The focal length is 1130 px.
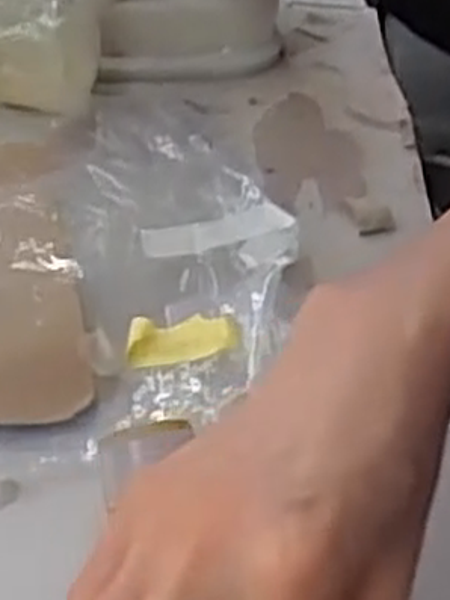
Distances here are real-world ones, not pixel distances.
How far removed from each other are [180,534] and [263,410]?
4.6cm

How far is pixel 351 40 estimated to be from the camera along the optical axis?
2.425 feet

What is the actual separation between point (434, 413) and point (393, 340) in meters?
0.023

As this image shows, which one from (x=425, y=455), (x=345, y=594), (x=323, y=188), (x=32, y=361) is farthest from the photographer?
(x=323, y=188)

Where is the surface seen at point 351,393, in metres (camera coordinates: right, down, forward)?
(0.034, 0.025, 0.305)

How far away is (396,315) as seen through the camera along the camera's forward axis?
0.328m

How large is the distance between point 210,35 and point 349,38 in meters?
0.120

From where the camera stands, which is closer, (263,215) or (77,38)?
(263,215)

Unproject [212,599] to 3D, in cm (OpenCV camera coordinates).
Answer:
(-0.3, 7.1, 26.8)

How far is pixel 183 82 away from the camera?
2.135 feet

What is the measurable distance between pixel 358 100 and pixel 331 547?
42.7 centimetres

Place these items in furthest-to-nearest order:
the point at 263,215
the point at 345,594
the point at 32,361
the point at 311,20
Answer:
the point at 311,20 → the point at 263,215 → the point at 32,361 → the point at 345,594

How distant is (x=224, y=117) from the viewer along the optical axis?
0.619 metres

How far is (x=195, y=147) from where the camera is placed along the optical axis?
0.570m

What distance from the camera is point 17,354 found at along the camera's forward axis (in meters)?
0.434

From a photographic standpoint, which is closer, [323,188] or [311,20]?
[323,188]

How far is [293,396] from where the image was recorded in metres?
0.311

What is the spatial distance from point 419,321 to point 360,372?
26mm

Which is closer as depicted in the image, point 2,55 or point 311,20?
point 2,55

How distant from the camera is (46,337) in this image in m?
0.443

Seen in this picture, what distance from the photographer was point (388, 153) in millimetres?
607

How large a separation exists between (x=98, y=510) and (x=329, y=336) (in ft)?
0.380

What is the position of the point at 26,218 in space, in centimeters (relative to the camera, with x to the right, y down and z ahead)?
(-9.0, -3.7, 50.8)
